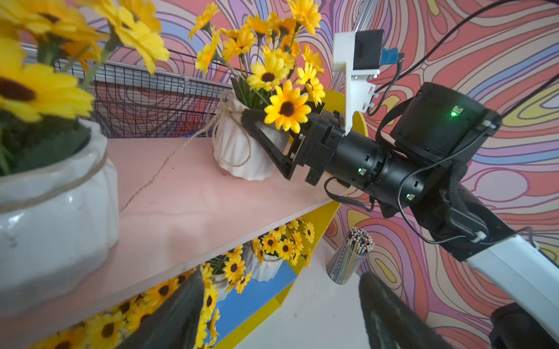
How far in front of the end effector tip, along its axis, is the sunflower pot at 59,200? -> 0.8 in
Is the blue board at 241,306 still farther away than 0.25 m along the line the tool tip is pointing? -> No
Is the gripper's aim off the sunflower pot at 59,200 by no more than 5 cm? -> No
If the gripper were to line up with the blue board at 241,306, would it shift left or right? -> Left
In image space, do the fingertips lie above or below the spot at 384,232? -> Below
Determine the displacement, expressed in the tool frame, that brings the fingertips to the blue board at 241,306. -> 3.1 in to the left / 12.4 in down / 6.9 in forward
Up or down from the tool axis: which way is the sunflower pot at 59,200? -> Up
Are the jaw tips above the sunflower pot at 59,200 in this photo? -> No
